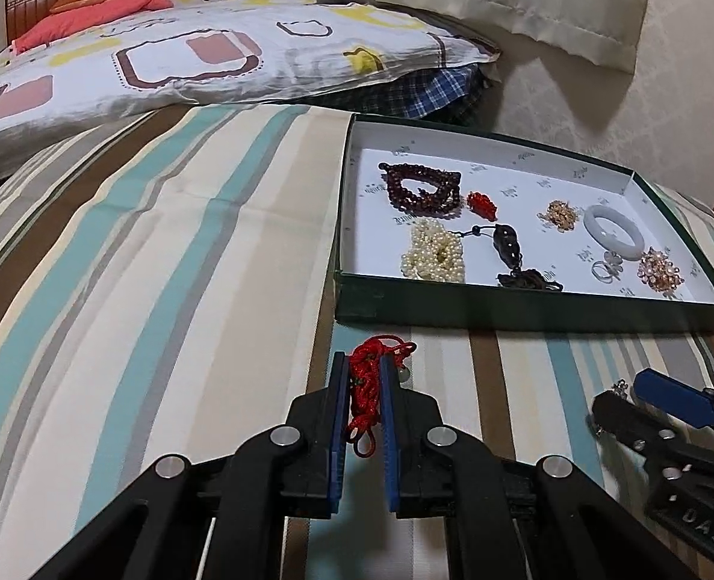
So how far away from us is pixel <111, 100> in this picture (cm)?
About 38.4cm
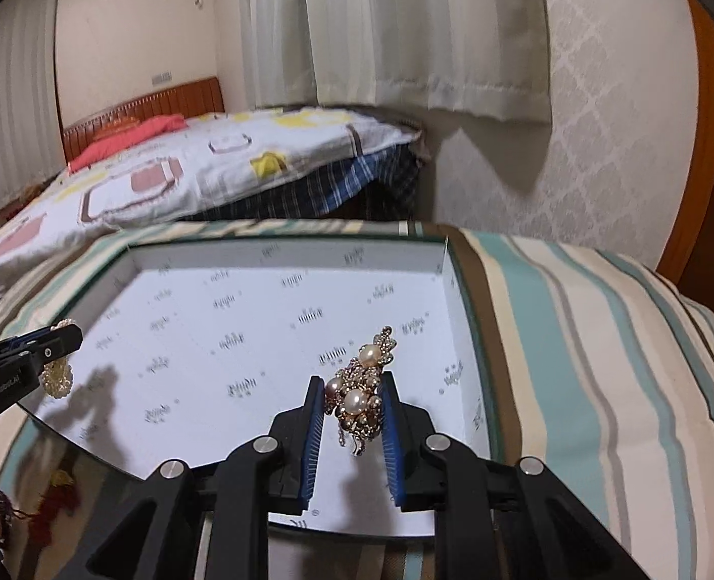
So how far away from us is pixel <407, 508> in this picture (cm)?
About 5.9cm
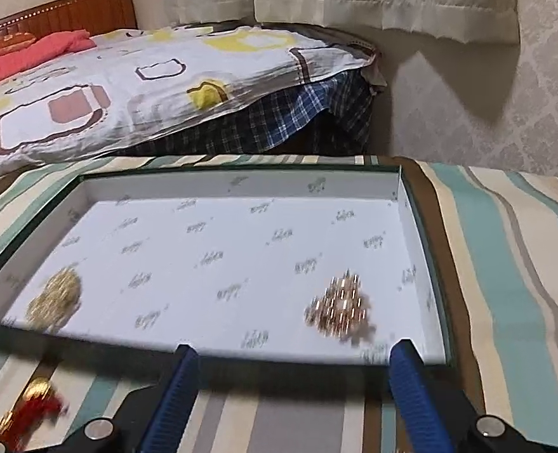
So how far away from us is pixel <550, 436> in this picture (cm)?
About 14.8cm
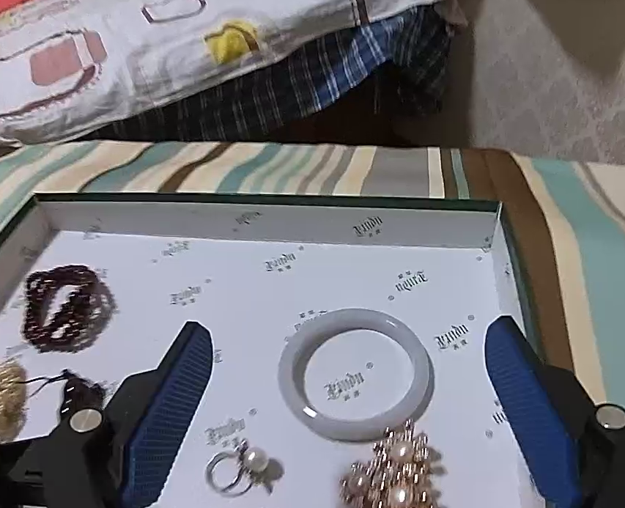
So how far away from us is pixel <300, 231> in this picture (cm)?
About 27.1cm
